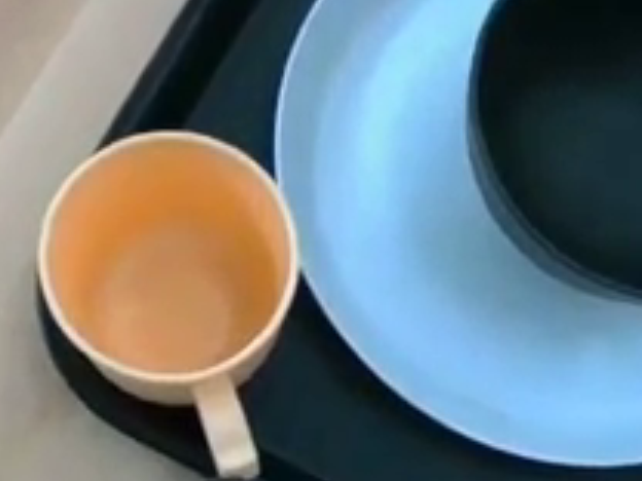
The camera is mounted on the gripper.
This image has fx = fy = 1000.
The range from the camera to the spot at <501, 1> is 15.7 in.
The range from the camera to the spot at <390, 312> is 16.8 in.
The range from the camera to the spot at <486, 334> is 16.9 in.
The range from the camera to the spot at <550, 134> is 18.1 in.
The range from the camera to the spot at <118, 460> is 15.8 in.
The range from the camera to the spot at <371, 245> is 17.1 in.
